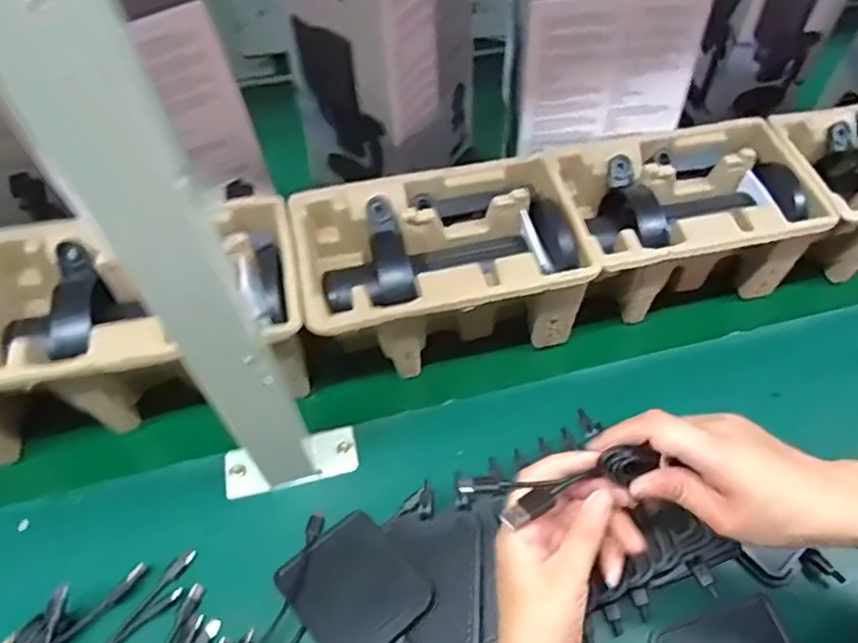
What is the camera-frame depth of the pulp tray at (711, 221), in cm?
57.9
